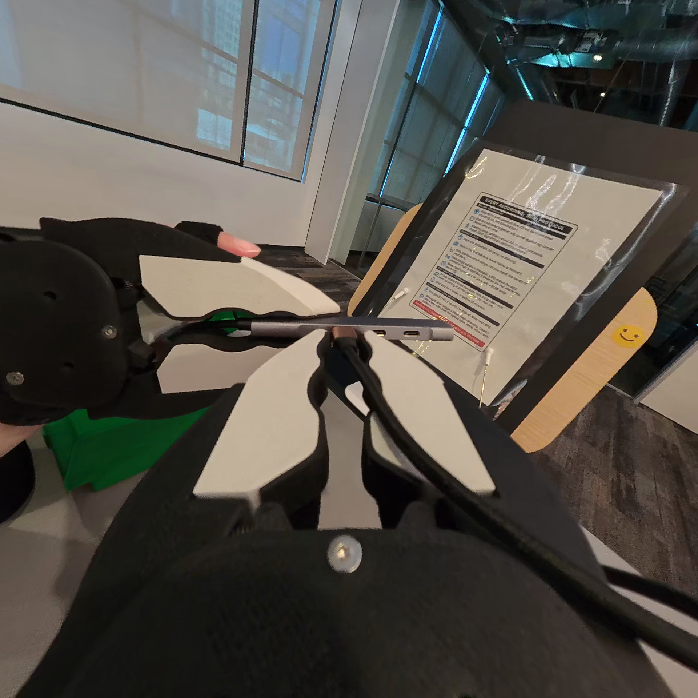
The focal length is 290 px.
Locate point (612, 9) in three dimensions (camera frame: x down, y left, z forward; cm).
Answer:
(-272.5, -212.0, 235.4)

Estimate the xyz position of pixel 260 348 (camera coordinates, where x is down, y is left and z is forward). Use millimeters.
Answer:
(0, 44, 147)

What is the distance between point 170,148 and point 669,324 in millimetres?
4740

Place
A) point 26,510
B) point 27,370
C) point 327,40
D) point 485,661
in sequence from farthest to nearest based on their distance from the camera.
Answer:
point 327,40
point 26,510
point 27,370
point 485,661

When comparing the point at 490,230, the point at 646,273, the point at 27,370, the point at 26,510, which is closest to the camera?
the point at 27,370

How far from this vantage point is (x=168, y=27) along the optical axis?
1.972 meters

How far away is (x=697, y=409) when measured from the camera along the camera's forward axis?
108.65 inches

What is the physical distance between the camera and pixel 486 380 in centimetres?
37.6

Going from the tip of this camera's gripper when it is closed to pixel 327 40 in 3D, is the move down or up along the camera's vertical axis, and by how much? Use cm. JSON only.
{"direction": "up", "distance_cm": 281.2}

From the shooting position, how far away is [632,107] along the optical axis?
395.5 cm

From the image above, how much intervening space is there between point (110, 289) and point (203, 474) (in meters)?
0.101

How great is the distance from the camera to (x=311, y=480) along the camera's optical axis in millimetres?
72

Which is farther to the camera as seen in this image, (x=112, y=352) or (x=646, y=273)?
(x=646, y=273)

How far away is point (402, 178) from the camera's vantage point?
435.6 cm

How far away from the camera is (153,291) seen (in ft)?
0.421

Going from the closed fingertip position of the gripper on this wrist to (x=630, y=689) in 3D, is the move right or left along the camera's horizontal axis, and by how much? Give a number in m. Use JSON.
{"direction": "right", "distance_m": 0.040}

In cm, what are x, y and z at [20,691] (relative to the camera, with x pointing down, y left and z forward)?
(4.7, 4.5, 4.0)

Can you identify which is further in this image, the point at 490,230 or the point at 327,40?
the point at 327,40

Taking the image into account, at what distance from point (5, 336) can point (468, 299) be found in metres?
0.416

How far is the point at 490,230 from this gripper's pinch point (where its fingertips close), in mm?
343

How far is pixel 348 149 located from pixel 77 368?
11.633 feet

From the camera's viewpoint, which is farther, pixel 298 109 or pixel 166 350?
pixel 298 109

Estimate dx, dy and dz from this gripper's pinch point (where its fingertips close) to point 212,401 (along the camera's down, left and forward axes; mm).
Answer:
(34, 69, 5)

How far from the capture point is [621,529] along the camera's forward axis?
148.1 cm

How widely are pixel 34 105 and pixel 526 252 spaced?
9.442 ft

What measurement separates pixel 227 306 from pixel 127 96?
2937 millimetres

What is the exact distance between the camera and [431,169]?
4.707 m
